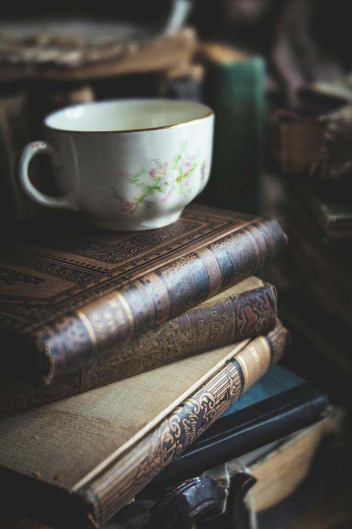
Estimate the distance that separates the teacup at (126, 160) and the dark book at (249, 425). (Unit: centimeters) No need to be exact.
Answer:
16
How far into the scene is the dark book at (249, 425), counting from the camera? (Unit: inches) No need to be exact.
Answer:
16
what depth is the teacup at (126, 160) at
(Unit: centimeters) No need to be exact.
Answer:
40
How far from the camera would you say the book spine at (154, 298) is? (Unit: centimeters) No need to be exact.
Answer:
38
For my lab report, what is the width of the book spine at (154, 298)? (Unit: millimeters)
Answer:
24
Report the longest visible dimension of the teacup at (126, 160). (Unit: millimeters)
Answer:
107
